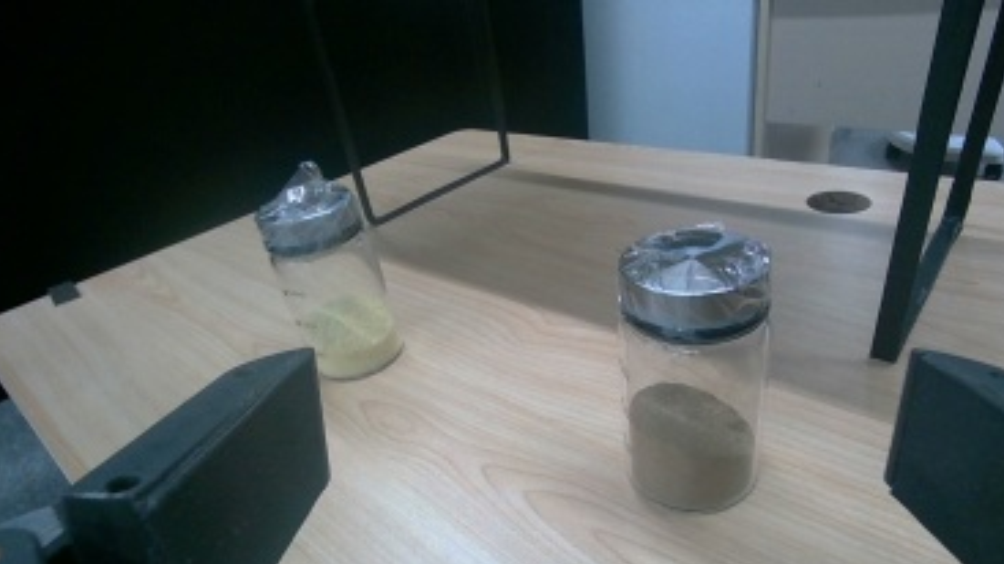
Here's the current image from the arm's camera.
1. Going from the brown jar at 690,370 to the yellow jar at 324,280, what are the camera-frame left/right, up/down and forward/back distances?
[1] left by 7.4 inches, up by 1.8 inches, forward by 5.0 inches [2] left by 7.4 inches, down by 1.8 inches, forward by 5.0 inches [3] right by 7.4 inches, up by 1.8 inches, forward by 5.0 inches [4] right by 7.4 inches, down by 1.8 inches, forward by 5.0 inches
[1]
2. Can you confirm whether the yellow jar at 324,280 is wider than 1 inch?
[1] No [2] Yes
[2]
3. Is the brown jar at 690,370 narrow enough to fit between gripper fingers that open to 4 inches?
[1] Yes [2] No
[1]
